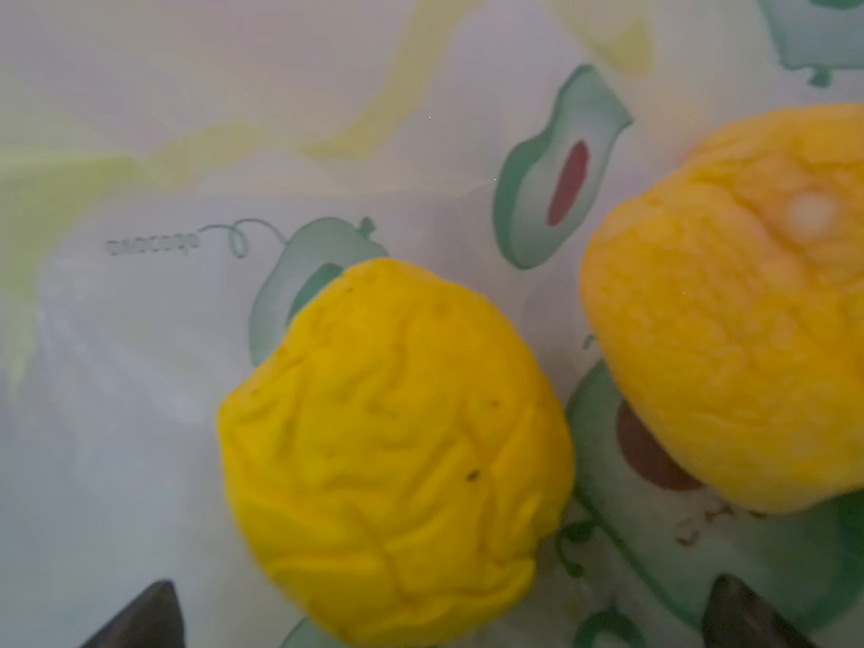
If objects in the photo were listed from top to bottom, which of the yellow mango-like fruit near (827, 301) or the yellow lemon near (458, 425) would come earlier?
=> The yellow mango-like fruit.
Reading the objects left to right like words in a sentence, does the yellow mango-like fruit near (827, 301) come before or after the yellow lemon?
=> After.
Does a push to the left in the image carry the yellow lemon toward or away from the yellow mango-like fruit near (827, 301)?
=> Away from.
